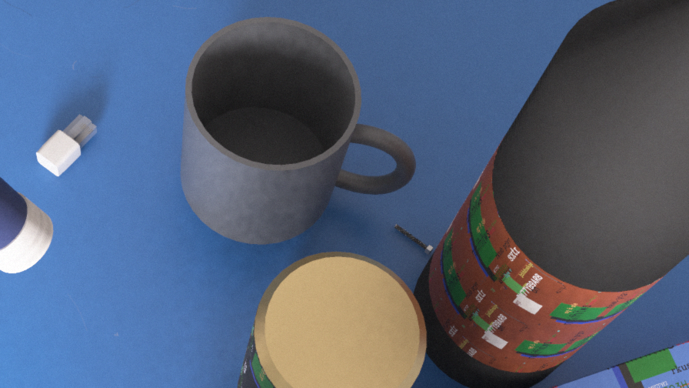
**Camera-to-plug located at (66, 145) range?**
0.588 metres

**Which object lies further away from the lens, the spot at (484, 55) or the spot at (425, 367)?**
the spot at (484, 55)

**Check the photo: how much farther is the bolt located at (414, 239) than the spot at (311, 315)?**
0.141 metres

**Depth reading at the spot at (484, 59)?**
0.670 metres

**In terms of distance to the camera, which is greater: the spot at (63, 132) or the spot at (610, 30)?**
the spot at (63, 132)

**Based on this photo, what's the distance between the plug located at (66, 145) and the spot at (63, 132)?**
0.008 metres

